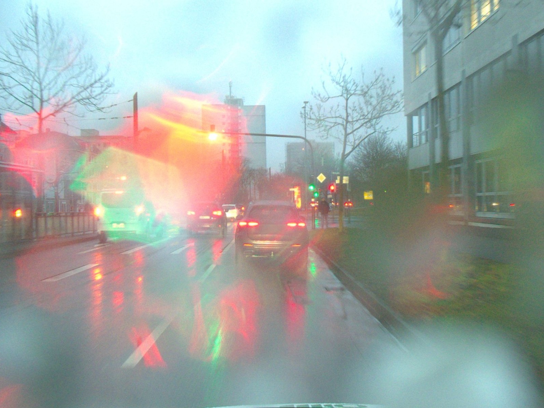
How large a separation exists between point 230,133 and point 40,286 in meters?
23.3

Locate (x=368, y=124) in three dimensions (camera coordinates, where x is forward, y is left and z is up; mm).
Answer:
(23992, -4236, 3310)

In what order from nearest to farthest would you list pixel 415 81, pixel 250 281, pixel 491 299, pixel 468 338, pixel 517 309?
pixel 468 338 < pixel 517 309 < pixel 491 299 < pixel 250 281 < pixel 415 81

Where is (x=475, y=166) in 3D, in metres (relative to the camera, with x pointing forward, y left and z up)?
(25.48, -9.60, 1.69)

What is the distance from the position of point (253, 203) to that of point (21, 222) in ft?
34.7

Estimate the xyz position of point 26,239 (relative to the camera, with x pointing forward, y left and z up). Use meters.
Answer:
(19.54, 8.58, -1.18)

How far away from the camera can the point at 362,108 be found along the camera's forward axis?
2095cm

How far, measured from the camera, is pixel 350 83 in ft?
74.8

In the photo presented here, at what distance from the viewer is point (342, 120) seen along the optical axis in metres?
22.1

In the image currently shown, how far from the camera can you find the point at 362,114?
20896 mm

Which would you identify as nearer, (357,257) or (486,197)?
(357,257)

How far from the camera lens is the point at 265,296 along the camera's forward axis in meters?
12.9

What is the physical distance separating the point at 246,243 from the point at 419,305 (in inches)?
244

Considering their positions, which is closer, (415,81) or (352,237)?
(352,237)

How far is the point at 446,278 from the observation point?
29.1ft

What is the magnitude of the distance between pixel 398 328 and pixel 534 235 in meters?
11.3

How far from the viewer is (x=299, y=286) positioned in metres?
12.9

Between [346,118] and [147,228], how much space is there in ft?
30.0

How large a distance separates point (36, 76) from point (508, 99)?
19.4m

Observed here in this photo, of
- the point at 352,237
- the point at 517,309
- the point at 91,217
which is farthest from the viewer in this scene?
the point at 91,217

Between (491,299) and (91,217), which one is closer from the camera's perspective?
(491,299)

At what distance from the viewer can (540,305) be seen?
6.08 meters

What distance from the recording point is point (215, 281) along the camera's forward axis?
1282 centimetres
